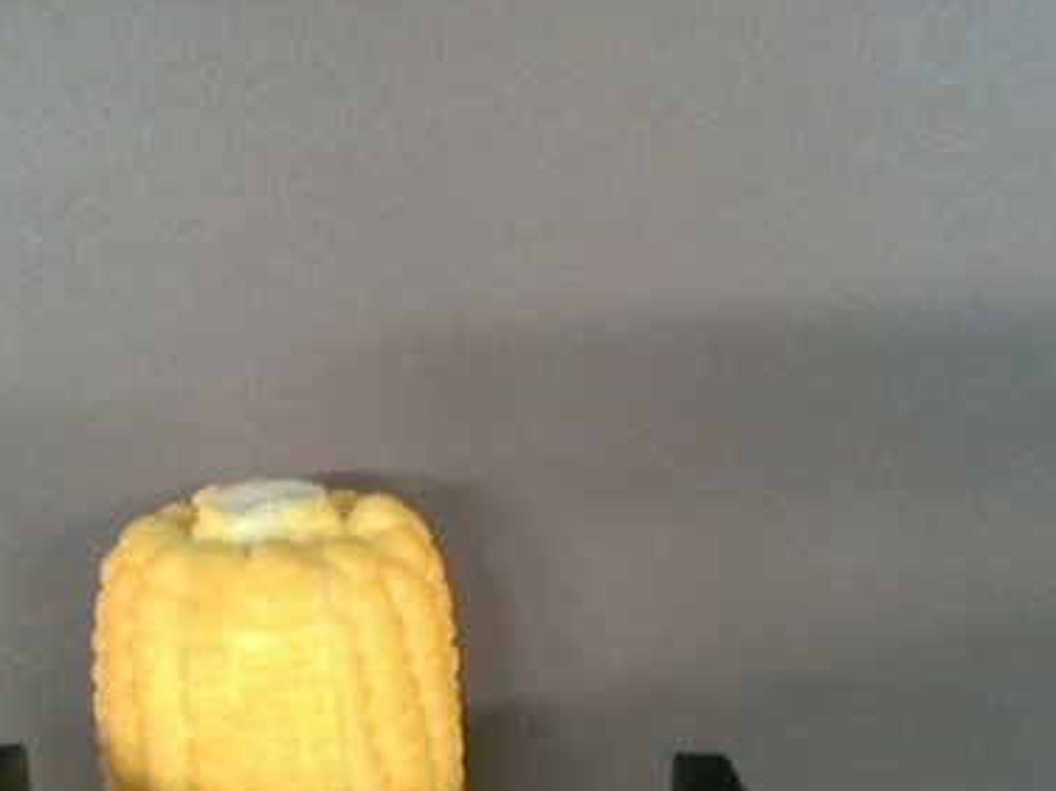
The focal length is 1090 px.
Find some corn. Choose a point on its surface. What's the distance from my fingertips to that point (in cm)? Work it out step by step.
Where the fingertips would meet: pixel (360, 778), depth: about 16.4 cm
Corn: pixel (277, 716), depth: about 13.7 cm
Forward = object depth - fingertip depth = 13.7 - 16.4 = -2.7 cm
Right of the fingertips: about -0.9 cm
Down from the fingertips: about -1.8 cm
Distance = sqrt(forward^2 + right^2 + down^2) = sqrt((-2.7)^2 + (-0.9)^2 + (-1.8)^2) = 3.4 cm
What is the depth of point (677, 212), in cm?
17.1
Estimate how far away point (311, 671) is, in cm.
13.8
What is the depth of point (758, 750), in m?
0.181
